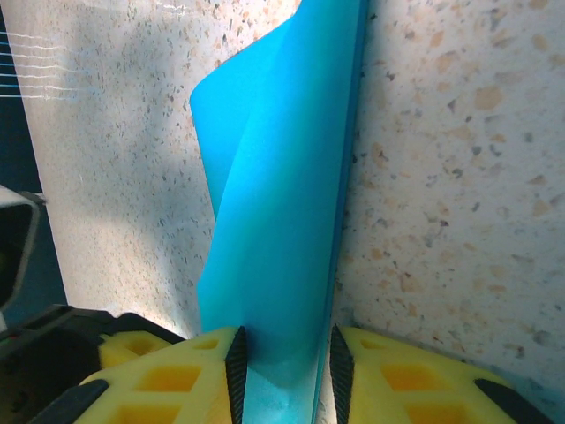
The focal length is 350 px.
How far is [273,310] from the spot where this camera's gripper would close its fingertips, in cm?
1.0

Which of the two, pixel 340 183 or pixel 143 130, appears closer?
pixel 340 183

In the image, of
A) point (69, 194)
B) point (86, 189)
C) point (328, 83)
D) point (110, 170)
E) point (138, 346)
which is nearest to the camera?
point (328, 83)

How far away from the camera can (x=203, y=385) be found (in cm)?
6.2

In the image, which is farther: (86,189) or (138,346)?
(86,189)

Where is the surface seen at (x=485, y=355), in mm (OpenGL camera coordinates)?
(40, -28, -68)

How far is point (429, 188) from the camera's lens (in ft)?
0.230

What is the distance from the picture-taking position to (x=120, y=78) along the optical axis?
195 mm

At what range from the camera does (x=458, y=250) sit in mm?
68

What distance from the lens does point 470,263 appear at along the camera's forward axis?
0.218ft

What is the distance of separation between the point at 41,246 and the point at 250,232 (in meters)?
0.713

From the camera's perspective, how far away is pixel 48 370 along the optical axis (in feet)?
0.442

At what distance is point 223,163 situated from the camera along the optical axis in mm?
121

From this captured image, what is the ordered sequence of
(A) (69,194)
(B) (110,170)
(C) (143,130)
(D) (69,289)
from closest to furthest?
1. (C) (143,130)
2. (B) (110,170)
3. (A) (69,194)
4. (D) (69,289)

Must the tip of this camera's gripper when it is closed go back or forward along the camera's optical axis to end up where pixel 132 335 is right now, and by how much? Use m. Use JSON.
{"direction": "forward", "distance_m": 0.052}

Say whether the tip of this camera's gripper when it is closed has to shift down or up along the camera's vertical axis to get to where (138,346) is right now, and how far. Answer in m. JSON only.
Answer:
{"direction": "down", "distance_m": 0.019}

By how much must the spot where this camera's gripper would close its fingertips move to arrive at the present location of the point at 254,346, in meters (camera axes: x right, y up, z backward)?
(-0.010, -0.004, -0.009)

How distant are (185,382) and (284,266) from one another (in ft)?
0.116

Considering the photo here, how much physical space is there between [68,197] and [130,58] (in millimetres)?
291

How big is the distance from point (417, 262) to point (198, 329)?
0.434 ft

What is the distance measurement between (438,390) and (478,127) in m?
0.047

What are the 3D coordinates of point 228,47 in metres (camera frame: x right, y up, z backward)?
(-0.018, 0.055, -0.113)

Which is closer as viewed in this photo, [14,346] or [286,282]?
[286,282]

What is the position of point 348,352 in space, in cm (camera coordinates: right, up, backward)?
(1.4, -2.9, -7.4)

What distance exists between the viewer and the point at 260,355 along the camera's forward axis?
102mm

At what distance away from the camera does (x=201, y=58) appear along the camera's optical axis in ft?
0.414

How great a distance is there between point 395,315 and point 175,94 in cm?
12.4
